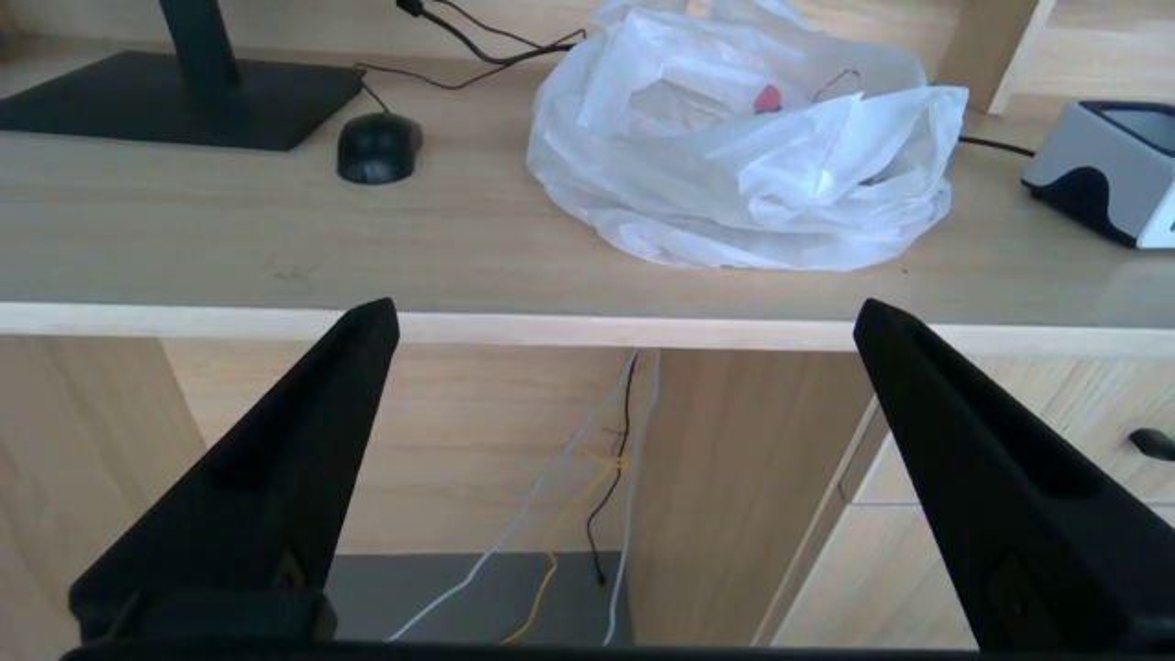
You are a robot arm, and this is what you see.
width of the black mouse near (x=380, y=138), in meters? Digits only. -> 0.053
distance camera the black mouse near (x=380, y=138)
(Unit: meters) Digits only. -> 0.409
